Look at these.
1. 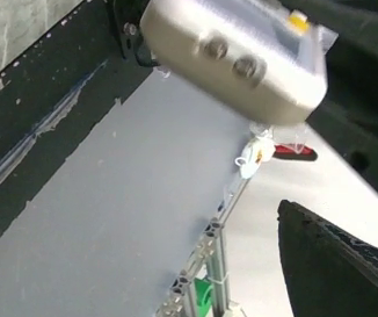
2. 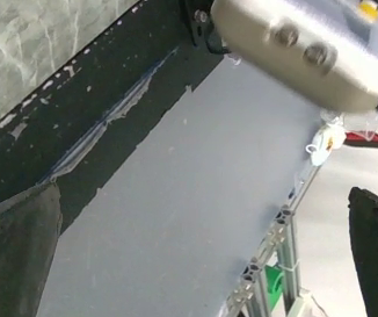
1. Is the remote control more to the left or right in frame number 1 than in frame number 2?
Left
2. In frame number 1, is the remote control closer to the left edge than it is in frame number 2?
Yes
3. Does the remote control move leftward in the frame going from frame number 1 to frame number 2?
No
